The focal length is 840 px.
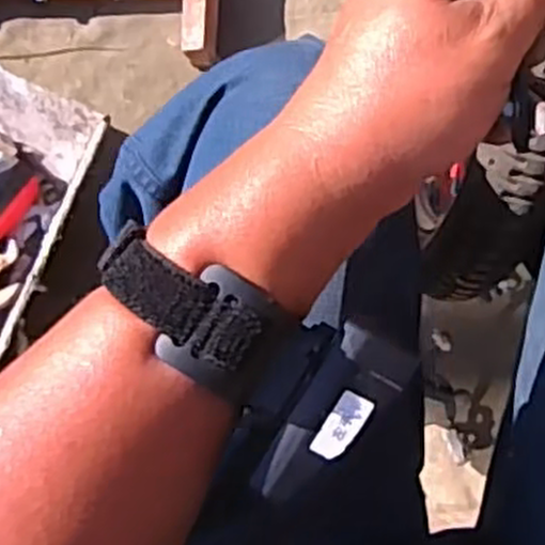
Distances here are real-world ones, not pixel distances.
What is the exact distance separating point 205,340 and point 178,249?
32 mm

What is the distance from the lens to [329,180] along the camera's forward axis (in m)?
0.277

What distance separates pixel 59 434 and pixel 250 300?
7.2 centimetres

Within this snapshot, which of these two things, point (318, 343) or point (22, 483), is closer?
point (22, 483)

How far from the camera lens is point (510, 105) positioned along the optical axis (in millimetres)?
298

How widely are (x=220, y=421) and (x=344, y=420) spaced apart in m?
0.043

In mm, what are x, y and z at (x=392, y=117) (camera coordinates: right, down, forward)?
(40, -52, 274)

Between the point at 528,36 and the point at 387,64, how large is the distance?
0.055m

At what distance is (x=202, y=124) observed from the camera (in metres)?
0.422

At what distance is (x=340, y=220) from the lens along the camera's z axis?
0.287 meters

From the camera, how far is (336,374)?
0.970 ft

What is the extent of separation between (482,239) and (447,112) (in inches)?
8.69

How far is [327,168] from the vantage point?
0.908ft

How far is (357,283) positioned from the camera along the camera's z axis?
0.396m

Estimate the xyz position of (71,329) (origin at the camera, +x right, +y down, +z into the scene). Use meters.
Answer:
(-0.066, 0.018, 0.285)

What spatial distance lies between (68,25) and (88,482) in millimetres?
744

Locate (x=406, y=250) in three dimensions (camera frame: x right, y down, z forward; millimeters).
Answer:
(68, -11, 420)

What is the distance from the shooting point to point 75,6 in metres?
0.905

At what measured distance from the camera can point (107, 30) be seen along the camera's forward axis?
907 mm
